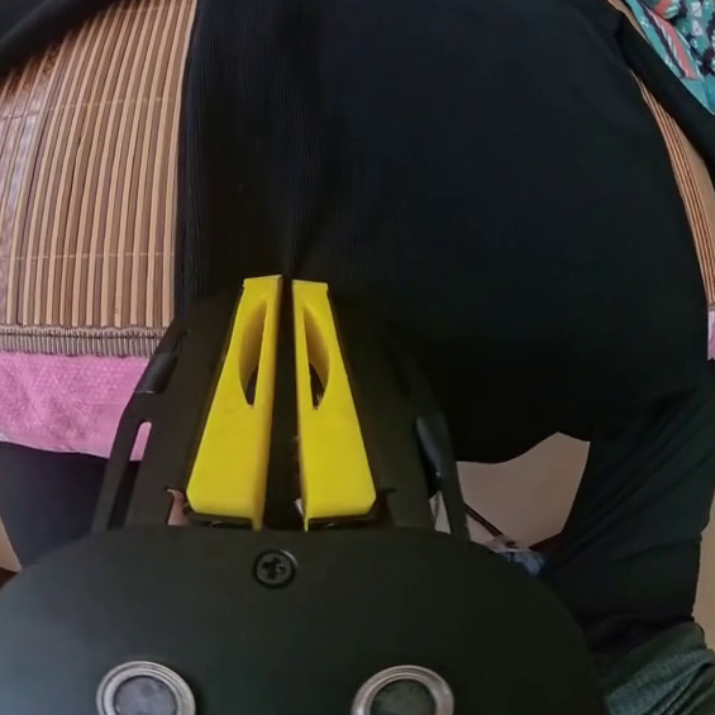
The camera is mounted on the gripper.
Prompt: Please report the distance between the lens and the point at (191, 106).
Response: 0.176m.

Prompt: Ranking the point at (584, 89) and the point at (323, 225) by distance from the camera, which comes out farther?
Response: The point at (584, 89).

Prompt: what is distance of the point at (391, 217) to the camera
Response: 0.229m.

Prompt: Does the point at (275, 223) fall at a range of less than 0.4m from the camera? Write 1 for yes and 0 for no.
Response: 1

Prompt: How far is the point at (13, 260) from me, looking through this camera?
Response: 0.161m.

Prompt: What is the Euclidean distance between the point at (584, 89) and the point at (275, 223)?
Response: 0.391m.

